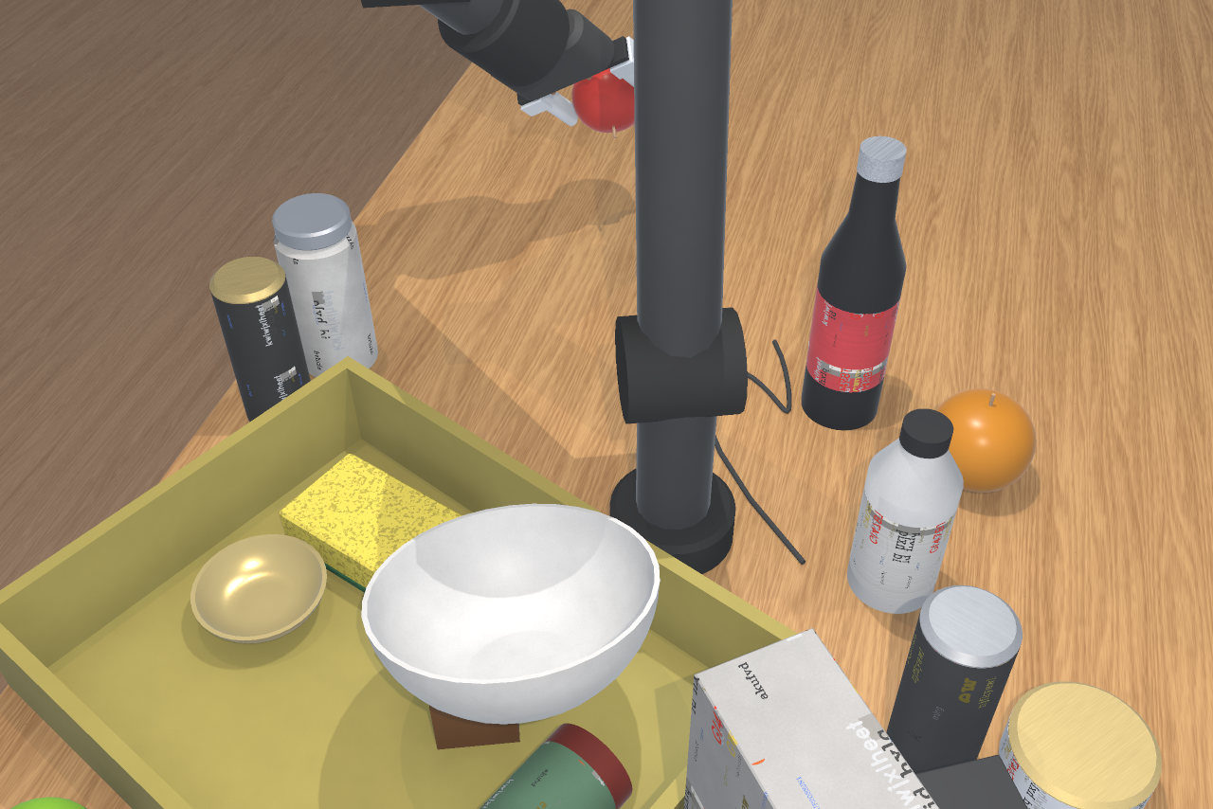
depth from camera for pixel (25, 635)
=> roughly 29.4 inches
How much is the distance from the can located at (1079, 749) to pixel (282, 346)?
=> roughly 23.3 inches
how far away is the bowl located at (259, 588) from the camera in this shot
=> roughly 32.1 inches
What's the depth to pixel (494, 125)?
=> roughly 49.8 inches
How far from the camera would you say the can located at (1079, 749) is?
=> roughly 27.2 inches
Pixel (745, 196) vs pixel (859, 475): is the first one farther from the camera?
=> yes
